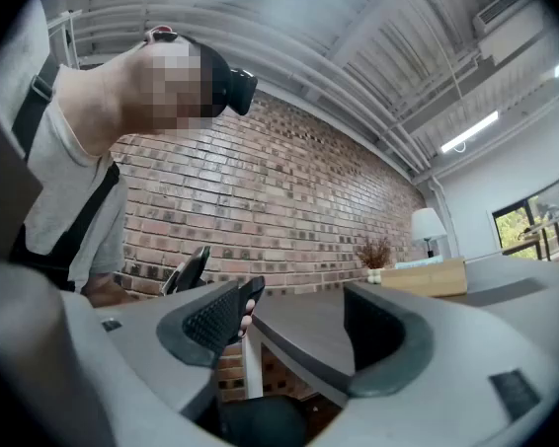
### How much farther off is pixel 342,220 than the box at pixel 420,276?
Around 0.75 meters.

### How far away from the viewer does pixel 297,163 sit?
Around 0.99 meters.

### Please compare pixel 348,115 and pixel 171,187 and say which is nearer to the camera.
Pixel 171,187.

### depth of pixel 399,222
Around 1.52 meters.

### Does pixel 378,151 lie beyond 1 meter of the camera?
Yep.

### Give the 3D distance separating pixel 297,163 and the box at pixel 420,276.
Around 0.93 meters.

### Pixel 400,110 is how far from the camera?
Around 1.40 meters.

